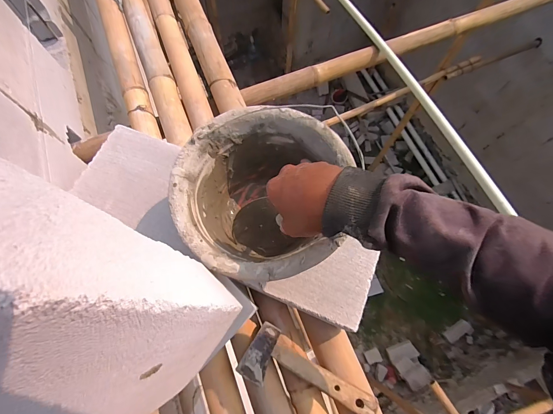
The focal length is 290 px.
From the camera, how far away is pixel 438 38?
95.2cm

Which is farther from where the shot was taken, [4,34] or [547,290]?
[4,34]

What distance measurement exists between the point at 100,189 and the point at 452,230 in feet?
1.924

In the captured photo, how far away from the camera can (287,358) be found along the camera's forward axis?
528 millimetres

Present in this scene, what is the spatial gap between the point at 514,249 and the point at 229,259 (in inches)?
11.06

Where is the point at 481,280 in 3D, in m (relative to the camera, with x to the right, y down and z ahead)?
(0.163, 0.059, 0.241)

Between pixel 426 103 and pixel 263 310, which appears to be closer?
pixel 263 310

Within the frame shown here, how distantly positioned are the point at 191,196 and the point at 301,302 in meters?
0.256

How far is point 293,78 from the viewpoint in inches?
33.08

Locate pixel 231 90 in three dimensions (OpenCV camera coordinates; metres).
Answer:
(-0.117, -0.301, 0.740)

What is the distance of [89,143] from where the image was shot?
29.74 inches

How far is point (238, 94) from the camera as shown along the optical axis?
29.38 inches

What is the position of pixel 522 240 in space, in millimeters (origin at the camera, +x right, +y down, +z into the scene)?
(186, 25, 230)

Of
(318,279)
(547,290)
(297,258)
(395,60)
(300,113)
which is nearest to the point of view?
(547,290)

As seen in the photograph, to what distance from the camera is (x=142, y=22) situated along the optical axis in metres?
0.807

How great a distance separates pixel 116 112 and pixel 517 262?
4.274 ft

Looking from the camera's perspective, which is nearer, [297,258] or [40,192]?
[40,192]

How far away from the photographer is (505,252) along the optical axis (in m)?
0.230

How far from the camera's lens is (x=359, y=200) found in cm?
25.4

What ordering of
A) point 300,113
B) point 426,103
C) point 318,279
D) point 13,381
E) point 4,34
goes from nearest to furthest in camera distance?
1. point 13,381
2. point 300,113
3. point 318,279
4. point 4,34
5. point 426,103

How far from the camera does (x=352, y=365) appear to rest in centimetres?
54.0

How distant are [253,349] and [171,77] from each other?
69.1 centimetres

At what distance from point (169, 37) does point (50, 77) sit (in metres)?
0.326
